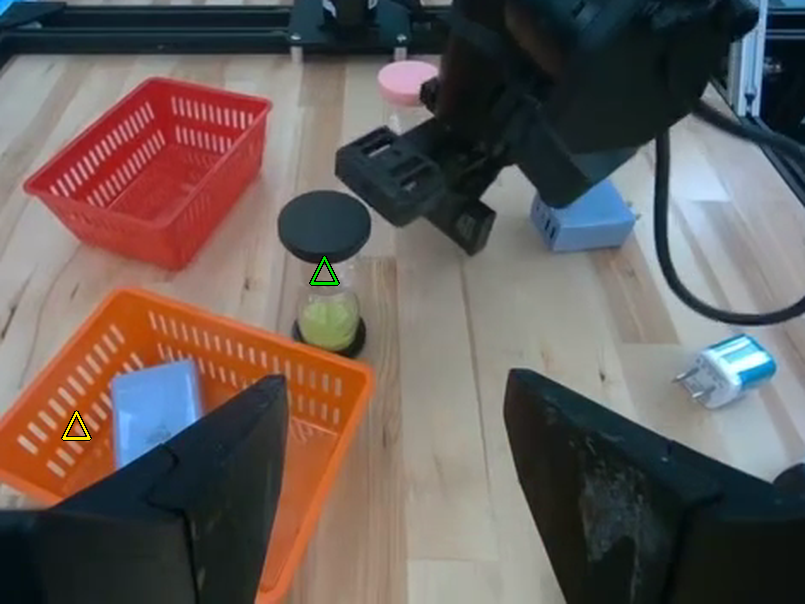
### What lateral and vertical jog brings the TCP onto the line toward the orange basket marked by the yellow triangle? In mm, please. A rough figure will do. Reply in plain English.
Move 157 millimeters left and 105 millimeters down to align with the orange basket marked by the yellow triangle.

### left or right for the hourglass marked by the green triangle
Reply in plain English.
Left, I think.

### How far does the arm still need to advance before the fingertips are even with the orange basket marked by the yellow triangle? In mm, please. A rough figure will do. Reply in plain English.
Roughly 154 millimeters.

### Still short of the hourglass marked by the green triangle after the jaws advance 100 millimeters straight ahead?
yes

